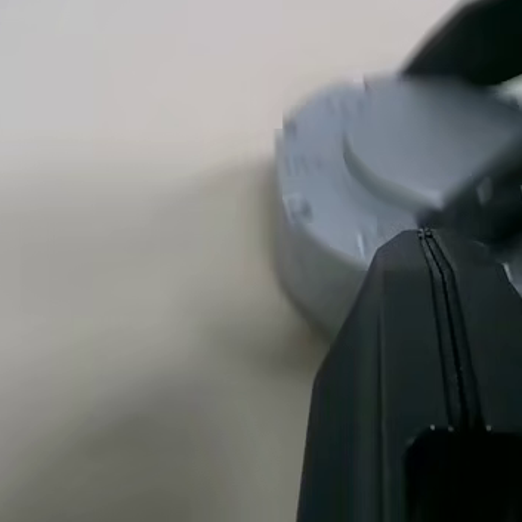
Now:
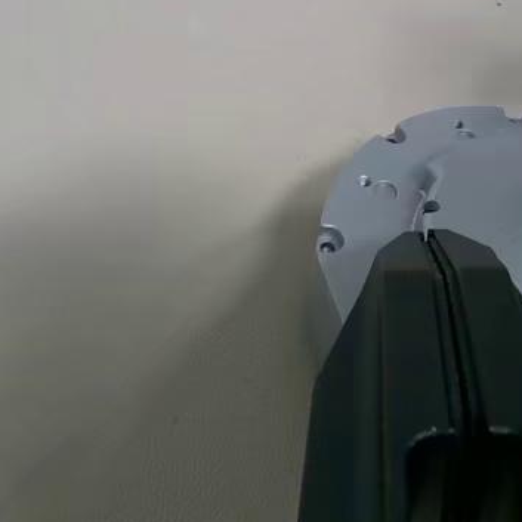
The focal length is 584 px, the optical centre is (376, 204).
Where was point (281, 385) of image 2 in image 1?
[236, 252]
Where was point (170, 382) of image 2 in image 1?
[159, 236]
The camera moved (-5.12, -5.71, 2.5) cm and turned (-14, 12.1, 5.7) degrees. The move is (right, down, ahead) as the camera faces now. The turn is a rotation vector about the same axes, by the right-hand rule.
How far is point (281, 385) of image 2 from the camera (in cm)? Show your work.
In image 1: (236, 252)
Lens distortion: small
With the camera's turn undone = (236, 252) rotated by (14, -12.1, -5.7) degrees = (93, 128)
Parallax in y = 128 - 385 = -257 px
Pixels from centre = 128 - 204 = -76 px
Depth = (focal length * move down - pixels from centre * move ahead) / parallax = (584 * (-5.71) - (-76) * 2.5) / (-257) = (-3334.64 - (-190)) / (-257) = -3144.64 / (-257) = 12.2 cm
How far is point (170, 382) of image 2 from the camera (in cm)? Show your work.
In image 1: (159, 236)
Lens distortion: small
With the camera's turn undone = (159, 236) rotated by (14, -12.1, -5.7) degrees = (-3, 118)
Parallax in y = 118 - 382 = -264 px
Pixels from centre = 118 - 204 = -86 px
Depth = (focal length * move down - pixels from centre * move ahead) / parallax = (584 * (-5.71) - (-86) * 2.5) / (-264) = (-3334.64 - (-215)) / (-264) = -3119.64 / (-264) = 11.8 cm
